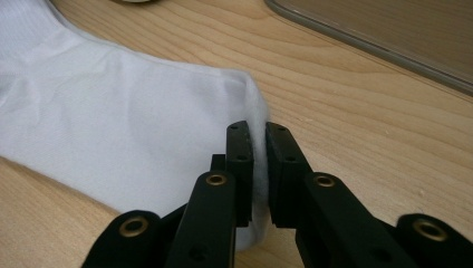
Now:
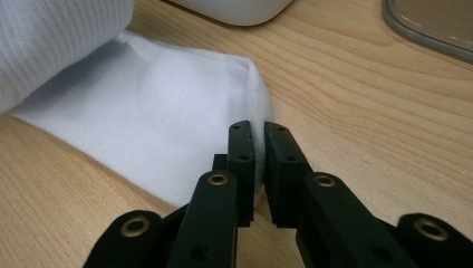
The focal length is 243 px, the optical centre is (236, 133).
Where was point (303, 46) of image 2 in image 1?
[189, 20]
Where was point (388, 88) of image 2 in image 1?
[255, 54]
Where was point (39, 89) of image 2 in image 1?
out of view
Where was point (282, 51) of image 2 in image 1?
[170, 25]
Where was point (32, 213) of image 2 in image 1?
out of view
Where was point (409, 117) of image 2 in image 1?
[268, 77]
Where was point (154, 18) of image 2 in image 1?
out of view
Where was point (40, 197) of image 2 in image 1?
out of view
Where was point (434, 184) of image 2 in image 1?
hidden
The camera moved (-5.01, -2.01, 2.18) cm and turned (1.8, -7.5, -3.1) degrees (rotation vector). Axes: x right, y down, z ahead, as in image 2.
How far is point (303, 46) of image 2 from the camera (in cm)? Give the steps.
Match in image 1: (189, 20)
Lens distortion: small
Without the rotation = (189, 20) rotated by (-1.8, 7.5, 3.1) degrees = (228, 29)
Disparity in x = 228 - 303 = -75 px
Pixels from centre = 228 - 236 = -8 px
Depth = (focal length * move right - pixels from centre * move ahead) / disparity = (243 * (-5.01) - (-8) * 2.18) / (-75) = (-1217.43 - (-17.44)) / (-75) = -1199.99 / (-75) = 16.0 cm
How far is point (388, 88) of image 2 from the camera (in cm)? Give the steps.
Match in image 1: (255, 54)
Lens distortion: small
Without the rotation = (255, 54) rotated by (-1.8, 7.5, 3.1) degrees = (291, 63)
Disparity in x = 291 - 388 = -97 px
Pixels from centre = 291 - 236 = 55 px
Depth = (focal length * move right - pixels from centre * move ahead) / disparity = (243 * (-5.01) - 55 * 2.18) / (-97) = (-1217.43 - 119.9) / (-97) = -1337.33 / (-97) = 13.8 cm
